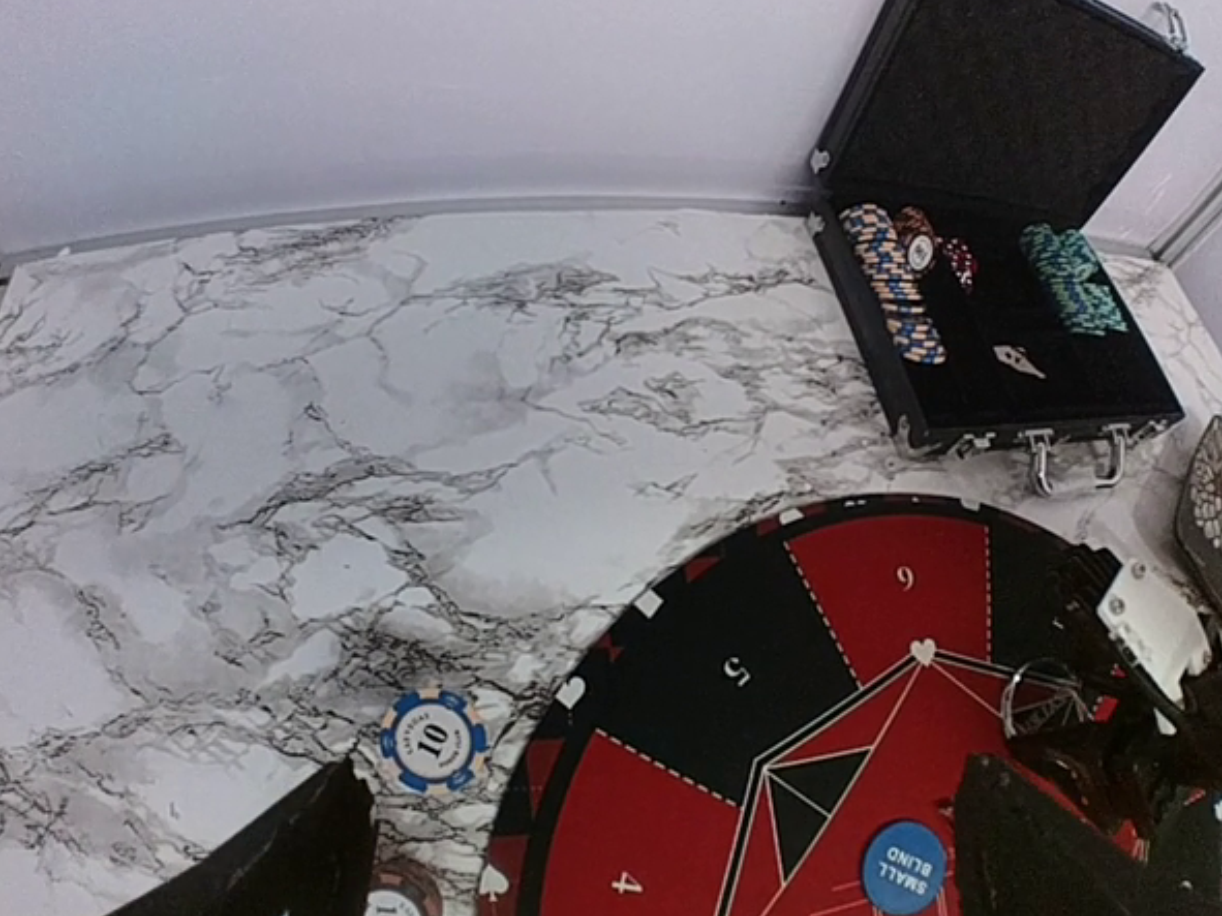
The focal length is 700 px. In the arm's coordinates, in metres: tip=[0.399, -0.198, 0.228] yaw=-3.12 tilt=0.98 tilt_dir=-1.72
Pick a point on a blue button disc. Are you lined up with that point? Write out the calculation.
Blue button disc: at (904, 863)
Spot straight below the gripper: (548, 810)
Offset right in the picture ≈ 0.174 m
Offset up in the picture ≈ -0.038 m
Picture right, in the arm's axes = (cos(yaw), sin(yaw)) = (cos(-3.12), sin(-3.12)) = (-1.000, -0.022)
Picture up, in the arm's axes = (-sin(yaw), cos(yaw)) = (0.022, -1.000)
Move = offset right × picture right + offset up × picture up = 0.174 × (-1.000, -0.022) + (-0.038) × (0.022, -1.000) = (-0.175, 0.034) m
Target = tip + move = (0.399, -0.198) + (-0.175, 0.034) = (0.224, -0.164) m
Length of the move = √((-0.175)² + 0.034²) = 0.178 m
Lined up (within 0.02 m)? 0.178 ≥ 0.02, so no
